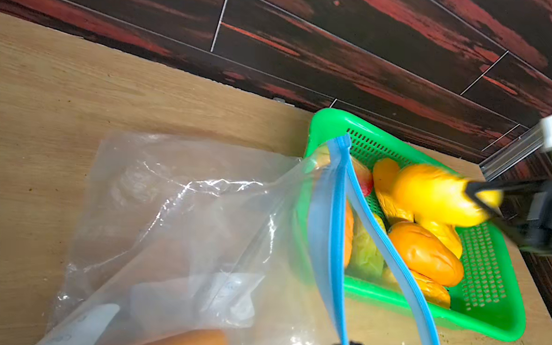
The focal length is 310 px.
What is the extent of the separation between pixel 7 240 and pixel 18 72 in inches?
7.62

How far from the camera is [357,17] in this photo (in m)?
0.452

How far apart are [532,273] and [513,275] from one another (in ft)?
1.046

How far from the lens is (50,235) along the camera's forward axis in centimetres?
34.1

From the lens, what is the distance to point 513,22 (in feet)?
1.483

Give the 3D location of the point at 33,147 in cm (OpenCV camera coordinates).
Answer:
(-24.1, -2.3, 38.2)

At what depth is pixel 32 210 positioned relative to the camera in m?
0.349

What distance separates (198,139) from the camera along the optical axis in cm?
46.1

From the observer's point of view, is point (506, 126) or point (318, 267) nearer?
point (318, 267)

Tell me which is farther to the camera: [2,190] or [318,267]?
[2,190]

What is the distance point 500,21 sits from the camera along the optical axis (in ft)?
1.480

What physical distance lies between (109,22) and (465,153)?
2.494ft

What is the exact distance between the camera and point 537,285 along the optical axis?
60.9cm

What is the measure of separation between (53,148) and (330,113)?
0.319 metres

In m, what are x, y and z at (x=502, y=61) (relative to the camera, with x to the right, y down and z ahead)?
(0.417, -0.194, 0.512)

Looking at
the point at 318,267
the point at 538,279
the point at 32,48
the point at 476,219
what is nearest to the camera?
the point at 318,267

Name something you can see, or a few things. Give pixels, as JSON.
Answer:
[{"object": "basket", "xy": [488, 323]}]

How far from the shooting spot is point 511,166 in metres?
0.713
